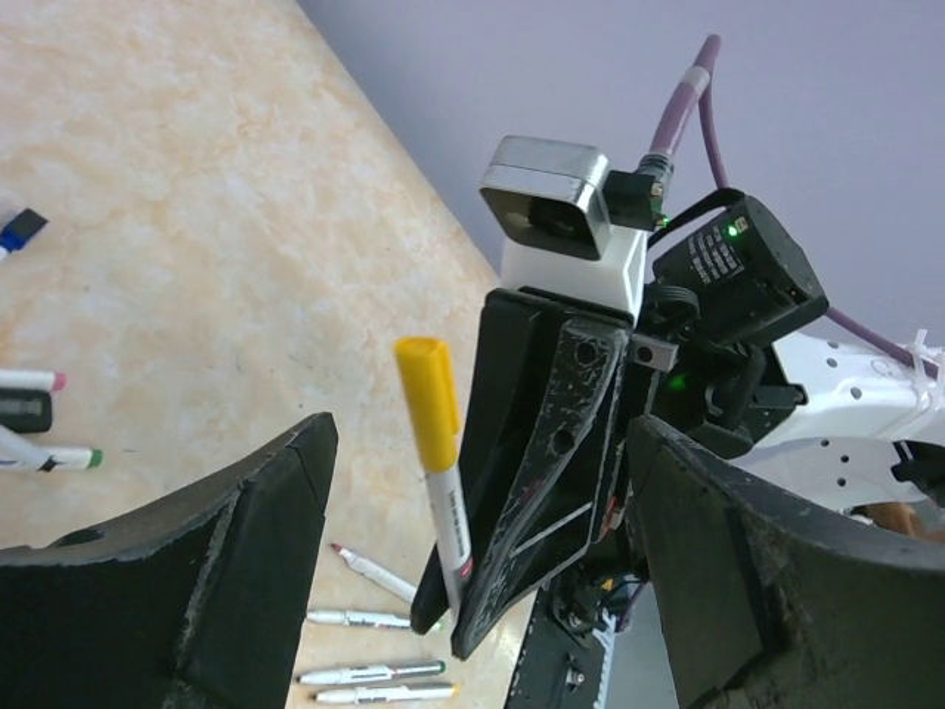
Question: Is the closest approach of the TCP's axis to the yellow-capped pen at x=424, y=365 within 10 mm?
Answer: no

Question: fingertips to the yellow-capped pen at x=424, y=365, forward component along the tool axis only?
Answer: The axial distance from the jaws to the yellow-capped pen at x=424, y=365 is 0.6 cm.

